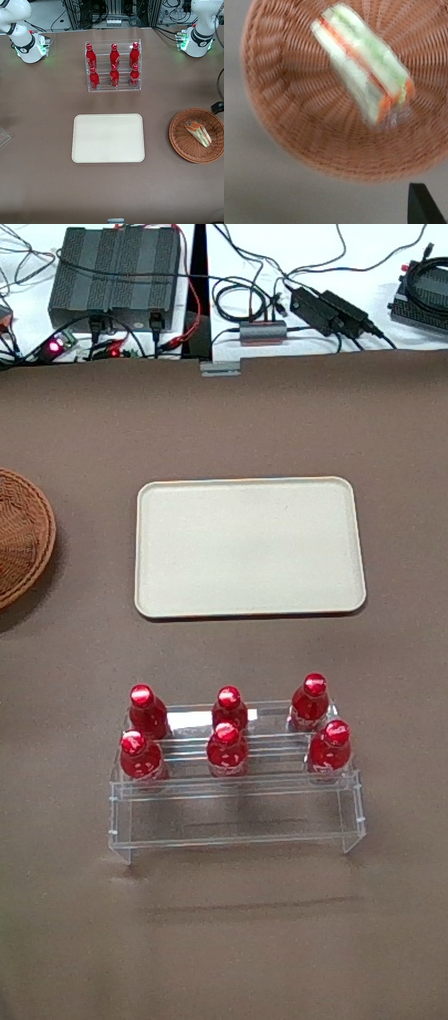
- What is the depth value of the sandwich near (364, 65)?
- About 31.4 cm from the camera.
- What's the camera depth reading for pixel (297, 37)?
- The camera is 39.4 cm from pixel (297, 37).
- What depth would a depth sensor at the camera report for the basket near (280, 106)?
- About 40.7 cm from the camera.
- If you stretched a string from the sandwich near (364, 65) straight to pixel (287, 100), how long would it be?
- It's about 14.0 cm.
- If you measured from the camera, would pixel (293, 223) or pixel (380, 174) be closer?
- Pixel (380, 174) is closer to the camera.
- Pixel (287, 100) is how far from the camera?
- Roughly 41.6 cm from the viewpoint.
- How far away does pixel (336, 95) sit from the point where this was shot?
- I'd estimate 41.3 cm.
